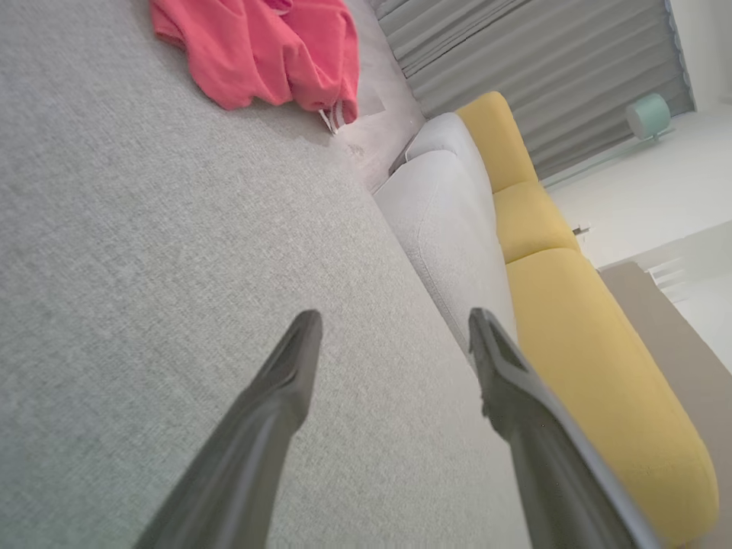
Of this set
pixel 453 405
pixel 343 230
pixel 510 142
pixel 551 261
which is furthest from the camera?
pixel 510 142

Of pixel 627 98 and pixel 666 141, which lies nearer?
pixel 666 141

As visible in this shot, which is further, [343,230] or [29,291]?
[343,230]

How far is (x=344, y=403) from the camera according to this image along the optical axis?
0.218m

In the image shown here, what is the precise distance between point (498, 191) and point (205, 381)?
2.884 m

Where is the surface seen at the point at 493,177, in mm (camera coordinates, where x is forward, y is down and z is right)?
(2738, -724, 957)

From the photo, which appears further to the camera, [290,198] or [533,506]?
[290,198]

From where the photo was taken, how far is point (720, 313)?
4.851 ft

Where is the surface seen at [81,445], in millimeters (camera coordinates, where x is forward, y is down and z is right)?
(117, 54, -89)

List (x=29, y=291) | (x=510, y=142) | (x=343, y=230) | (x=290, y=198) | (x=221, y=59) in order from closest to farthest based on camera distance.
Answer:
(x=29, y=291) → (x=221, y=59) → (x=290, y=198) → (x=343, y=230) → (x=510, y=142)

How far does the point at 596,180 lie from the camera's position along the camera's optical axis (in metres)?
2.792

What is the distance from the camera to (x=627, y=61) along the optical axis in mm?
2929

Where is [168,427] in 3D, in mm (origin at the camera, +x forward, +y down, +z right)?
(139, 57, -73)

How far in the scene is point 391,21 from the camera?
128.55 inches

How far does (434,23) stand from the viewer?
3.187 meters

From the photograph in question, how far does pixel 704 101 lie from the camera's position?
2.767m

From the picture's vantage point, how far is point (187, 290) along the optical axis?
0.545 ft

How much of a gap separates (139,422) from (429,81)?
149.00 inches

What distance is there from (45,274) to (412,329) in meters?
0.266

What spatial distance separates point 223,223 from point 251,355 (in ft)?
0.230

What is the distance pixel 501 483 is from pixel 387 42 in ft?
12.129

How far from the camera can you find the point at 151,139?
0.182 m

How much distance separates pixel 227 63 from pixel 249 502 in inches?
9.10
